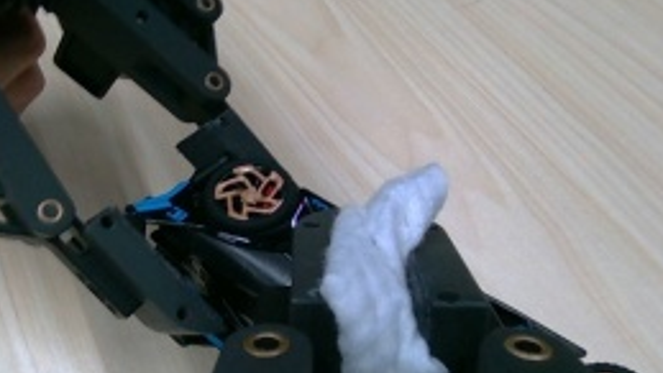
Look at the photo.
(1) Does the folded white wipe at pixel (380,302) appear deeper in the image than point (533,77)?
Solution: No
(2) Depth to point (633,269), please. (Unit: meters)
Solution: ~0.200 m
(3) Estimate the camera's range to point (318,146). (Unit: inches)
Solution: ~9.0 in
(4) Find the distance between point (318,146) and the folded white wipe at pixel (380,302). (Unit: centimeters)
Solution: ~15.6 cm
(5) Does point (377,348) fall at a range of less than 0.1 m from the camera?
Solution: Yes
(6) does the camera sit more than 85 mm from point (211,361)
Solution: Yes
